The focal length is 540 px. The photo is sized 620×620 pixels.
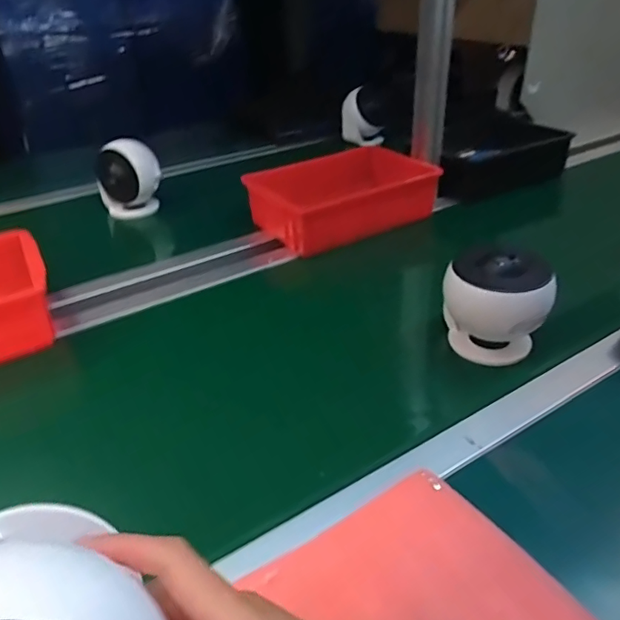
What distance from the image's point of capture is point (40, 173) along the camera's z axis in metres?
2.438

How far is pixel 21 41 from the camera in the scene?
2.188 metres

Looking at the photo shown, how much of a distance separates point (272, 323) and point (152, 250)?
15.05 inches

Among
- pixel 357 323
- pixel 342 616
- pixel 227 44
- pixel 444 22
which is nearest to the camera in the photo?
pixel 342 616

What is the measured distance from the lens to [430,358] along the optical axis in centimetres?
117.6

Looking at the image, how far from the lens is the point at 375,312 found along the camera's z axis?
120.0cm

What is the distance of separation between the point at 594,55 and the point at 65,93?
2.202 metres

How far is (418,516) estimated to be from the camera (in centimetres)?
42.6

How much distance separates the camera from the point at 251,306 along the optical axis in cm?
81.4

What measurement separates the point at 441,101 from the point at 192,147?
3.429ft

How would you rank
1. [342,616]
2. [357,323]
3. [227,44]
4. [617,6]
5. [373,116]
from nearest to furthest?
[342,616]
[617,6]
[357,323]
[373,116]
[227,44]

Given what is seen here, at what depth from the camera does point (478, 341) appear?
61.6 centimetres

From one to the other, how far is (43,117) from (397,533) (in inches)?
99.71

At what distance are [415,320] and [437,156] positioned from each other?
0.349 m

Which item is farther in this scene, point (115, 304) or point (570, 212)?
point (570, 212)

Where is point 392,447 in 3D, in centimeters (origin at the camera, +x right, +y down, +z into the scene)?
(18.0, 29.9, 118.7)

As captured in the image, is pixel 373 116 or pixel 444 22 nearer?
pixel 444 22

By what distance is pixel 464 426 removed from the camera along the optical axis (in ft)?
1.717

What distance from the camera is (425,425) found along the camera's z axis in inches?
45.86

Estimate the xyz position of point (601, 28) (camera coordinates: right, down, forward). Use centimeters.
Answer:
(47.1, -45.5, 86.5)

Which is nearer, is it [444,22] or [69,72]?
[444,22]

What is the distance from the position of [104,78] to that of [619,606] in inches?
105.56

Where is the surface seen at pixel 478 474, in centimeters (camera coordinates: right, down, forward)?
(15.3, 15.0, 49.5)
